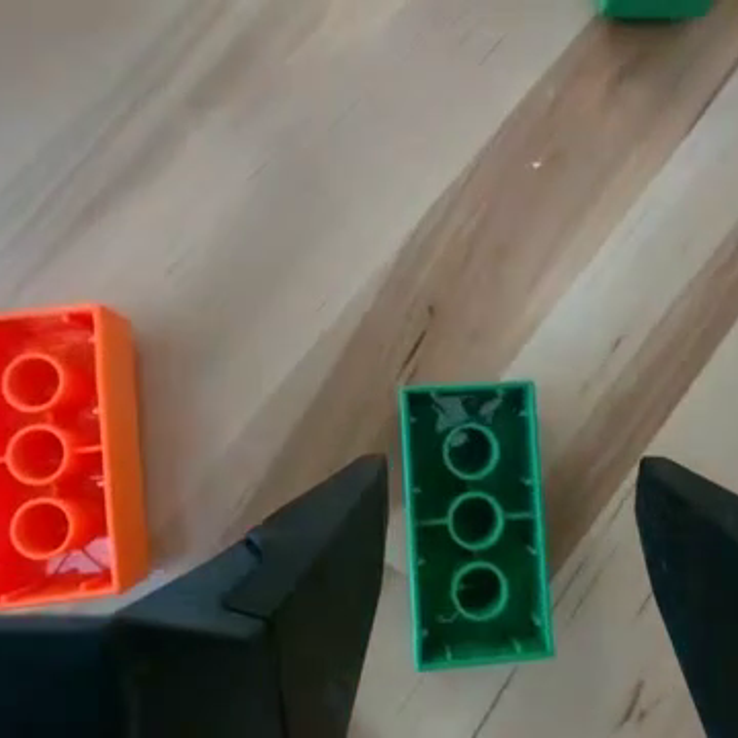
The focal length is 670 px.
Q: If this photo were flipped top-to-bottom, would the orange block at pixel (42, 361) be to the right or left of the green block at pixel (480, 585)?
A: left
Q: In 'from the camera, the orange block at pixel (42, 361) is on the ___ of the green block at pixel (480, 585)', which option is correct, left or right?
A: left
